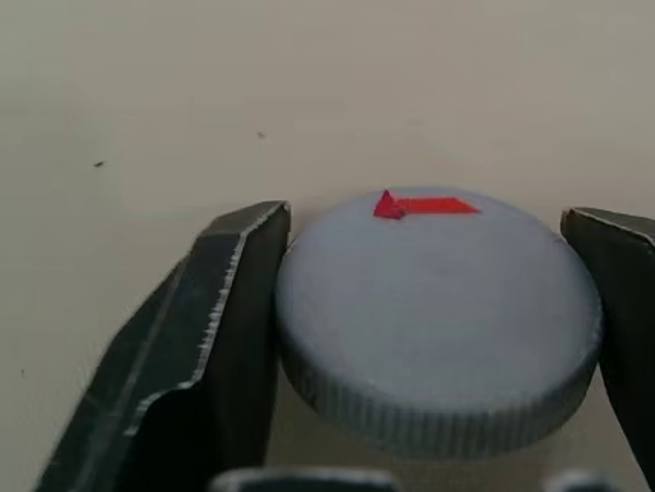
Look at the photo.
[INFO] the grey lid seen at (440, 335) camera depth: 7.7 cm
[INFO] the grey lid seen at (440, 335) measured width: 4.3 cm
